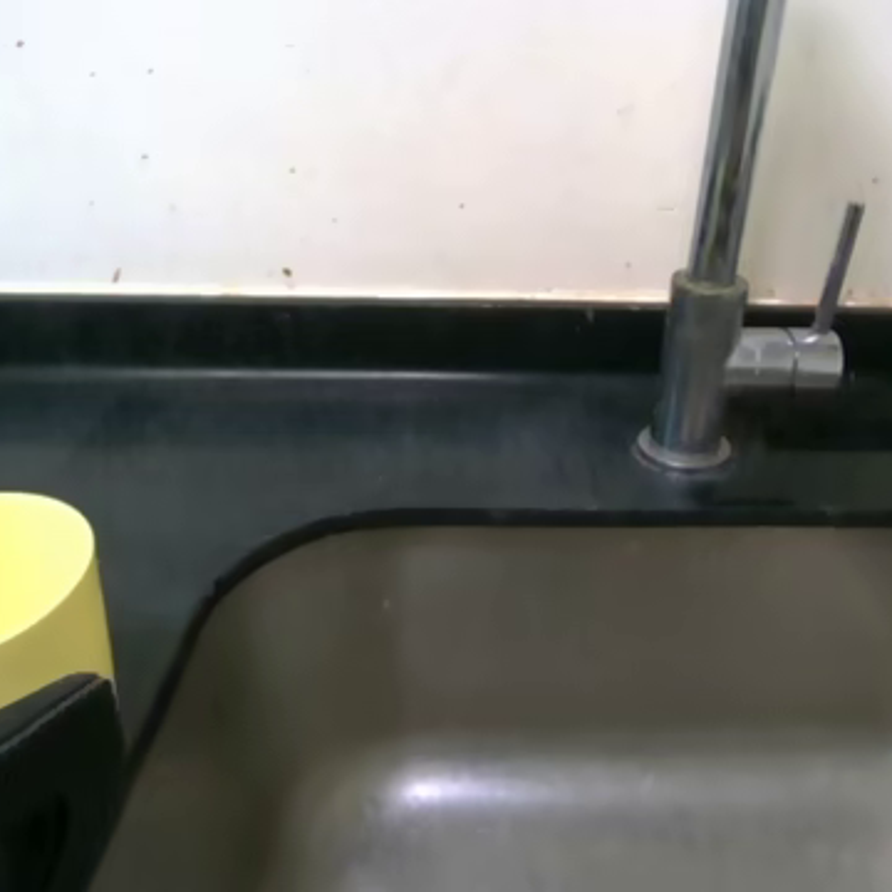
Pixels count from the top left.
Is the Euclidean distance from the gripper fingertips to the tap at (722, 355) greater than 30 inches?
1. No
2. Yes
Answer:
1
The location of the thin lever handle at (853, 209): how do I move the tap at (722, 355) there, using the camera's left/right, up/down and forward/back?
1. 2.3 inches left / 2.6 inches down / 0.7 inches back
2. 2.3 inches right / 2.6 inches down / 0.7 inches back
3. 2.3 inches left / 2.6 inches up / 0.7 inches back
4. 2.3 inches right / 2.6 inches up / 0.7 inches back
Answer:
4
